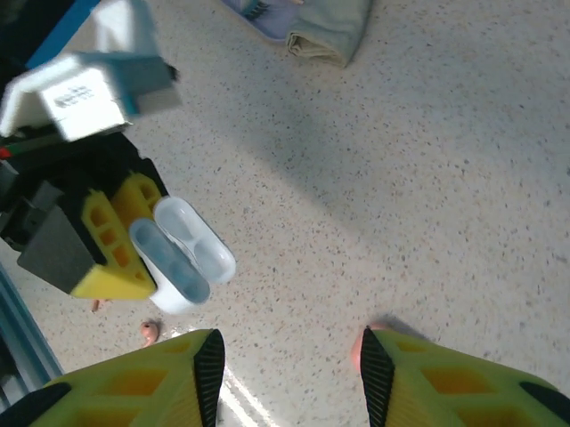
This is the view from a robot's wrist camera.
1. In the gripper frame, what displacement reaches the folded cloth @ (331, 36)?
Right by 1.7 inches, up by 3.2 inches and forward by 13.1 inches.
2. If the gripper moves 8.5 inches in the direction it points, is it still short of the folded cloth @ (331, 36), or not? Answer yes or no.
Yes.
